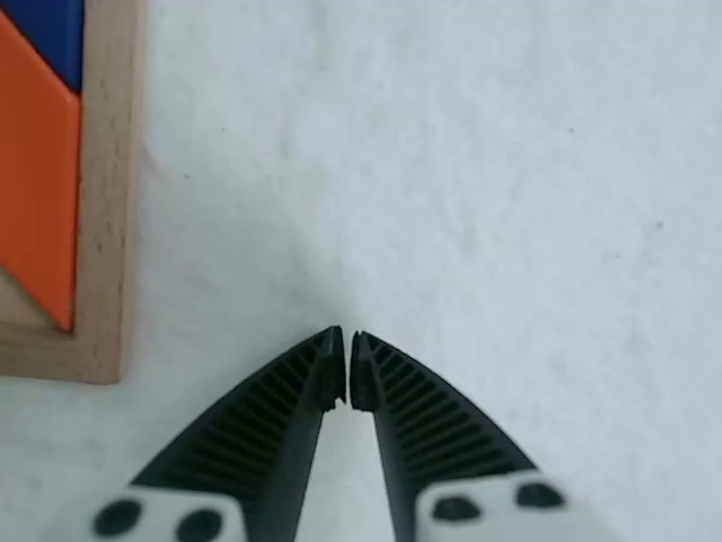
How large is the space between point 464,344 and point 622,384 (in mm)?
46

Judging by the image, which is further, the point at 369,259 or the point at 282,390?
the point at 369,259

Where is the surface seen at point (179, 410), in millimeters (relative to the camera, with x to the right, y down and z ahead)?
(-49, 35, 128)

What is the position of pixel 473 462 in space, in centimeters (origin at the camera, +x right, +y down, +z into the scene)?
(1.7, 3.2, 8.6)

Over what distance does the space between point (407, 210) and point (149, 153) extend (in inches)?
2.44

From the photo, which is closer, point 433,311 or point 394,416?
point 394,416

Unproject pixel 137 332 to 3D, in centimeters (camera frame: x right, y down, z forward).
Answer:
(-5.8, 1.5, 12.4)

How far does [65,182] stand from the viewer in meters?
0.107

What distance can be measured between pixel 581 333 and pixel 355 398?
2.52 inches

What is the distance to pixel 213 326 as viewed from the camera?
126 mm

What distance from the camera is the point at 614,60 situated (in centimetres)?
12.6

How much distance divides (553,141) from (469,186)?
0.078 feet

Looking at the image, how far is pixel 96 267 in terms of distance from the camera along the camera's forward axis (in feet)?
0.368

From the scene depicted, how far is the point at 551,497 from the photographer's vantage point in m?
0.075

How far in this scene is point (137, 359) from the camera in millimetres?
125

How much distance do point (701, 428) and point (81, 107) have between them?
17.6 centimetres

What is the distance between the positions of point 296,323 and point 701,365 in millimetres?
112

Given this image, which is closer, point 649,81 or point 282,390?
point 282,390

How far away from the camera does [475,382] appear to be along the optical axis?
135 mm

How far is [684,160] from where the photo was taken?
132 millimetres

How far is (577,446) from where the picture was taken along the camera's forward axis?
14.1cm
